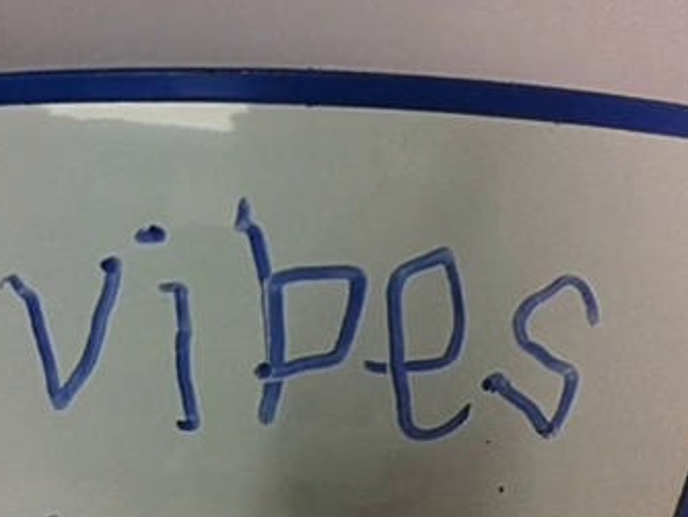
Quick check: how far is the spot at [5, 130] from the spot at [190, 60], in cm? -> ~45.9 cm
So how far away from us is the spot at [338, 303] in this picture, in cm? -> Around 11.9 cm.
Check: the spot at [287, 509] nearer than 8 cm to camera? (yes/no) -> No.
